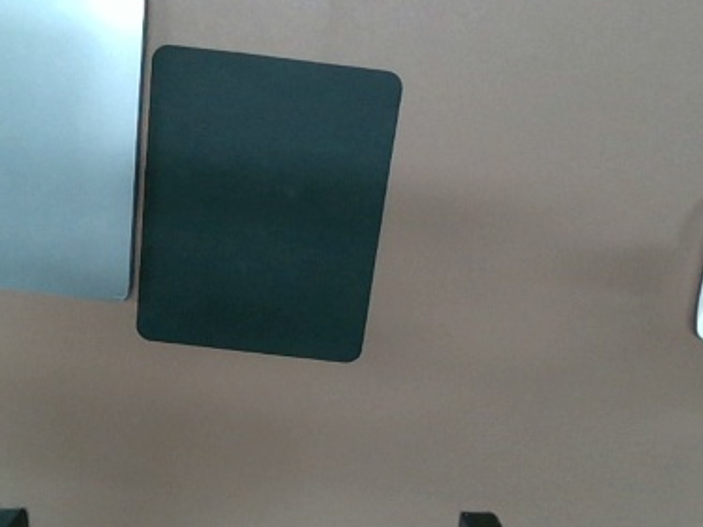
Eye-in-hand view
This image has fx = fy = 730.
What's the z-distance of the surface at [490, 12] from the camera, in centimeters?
Approx. 46.3 centimeters.

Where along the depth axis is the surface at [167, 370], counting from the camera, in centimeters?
Approx. 52.4 centimeters.

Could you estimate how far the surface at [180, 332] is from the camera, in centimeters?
Approx. 51.5 centimeters.

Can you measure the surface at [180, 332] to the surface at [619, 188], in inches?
Approx. 12.6 inches.

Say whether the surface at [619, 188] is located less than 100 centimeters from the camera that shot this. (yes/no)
Yes.

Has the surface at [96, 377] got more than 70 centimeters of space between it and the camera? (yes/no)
No.

